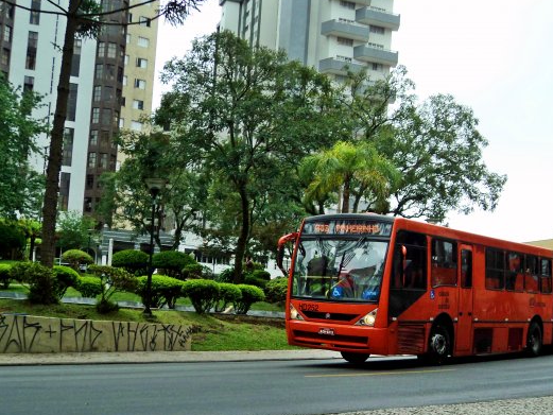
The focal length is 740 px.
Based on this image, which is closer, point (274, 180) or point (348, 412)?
point (348, 412)

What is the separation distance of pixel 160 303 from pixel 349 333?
11580 millimetres

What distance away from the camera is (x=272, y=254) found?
5599cm

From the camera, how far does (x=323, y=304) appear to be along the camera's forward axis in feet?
51.9

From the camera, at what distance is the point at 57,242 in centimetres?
7563

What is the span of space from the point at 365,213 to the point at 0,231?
30989mm

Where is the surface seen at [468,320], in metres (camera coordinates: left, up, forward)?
(-4.78, -2.80, 18.41)

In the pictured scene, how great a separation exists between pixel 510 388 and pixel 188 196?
41473 millimetres

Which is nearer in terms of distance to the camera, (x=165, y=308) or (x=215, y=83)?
(x=165, y=308)

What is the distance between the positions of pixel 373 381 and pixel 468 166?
33.6 metres

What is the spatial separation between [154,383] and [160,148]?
20.9 metres

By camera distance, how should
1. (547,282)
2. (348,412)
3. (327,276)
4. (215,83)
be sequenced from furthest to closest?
(215,83) > (547,282) > (327,276) > (348,412)

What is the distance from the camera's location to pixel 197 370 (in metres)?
14.4

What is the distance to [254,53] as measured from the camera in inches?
1259

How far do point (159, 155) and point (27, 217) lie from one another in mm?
17684

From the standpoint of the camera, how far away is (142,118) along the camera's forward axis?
1453 inches

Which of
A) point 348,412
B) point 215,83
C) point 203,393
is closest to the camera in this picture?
point 348,412

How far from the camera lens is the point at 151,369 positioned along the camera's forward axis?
14.6m

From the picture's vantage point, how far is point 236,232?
5429 cm

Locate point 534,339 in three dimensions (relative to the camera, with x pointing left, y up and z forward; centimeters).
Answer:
(-782, -399, 2242)

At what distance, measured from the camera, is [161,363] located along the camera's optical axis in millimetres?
16725

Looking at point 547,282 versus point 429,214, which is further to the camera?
point 429,214

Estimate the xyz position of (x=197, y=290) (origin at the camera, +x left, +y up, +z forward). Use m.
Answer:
(2.49, -2.63, 23.42)
